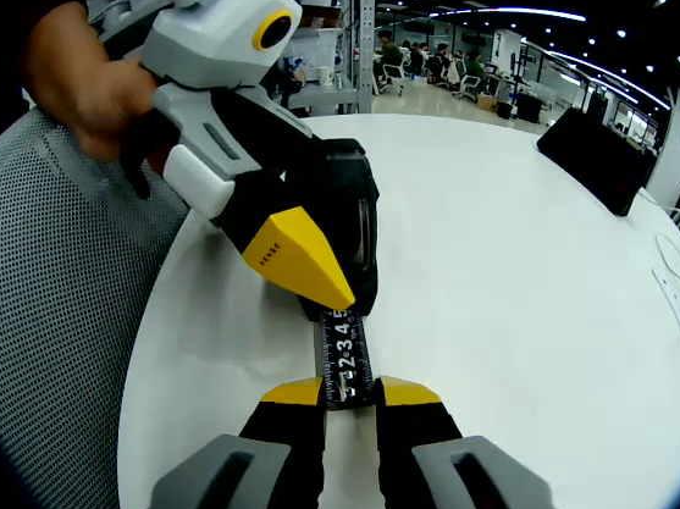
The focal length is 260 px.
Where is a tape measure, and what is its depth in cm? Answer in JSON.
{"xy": [348, 377], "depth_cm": 11.0}
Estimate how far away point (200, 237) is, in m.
0.20
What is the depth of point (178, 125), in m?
0.08
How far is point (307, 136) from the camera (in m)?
0.15
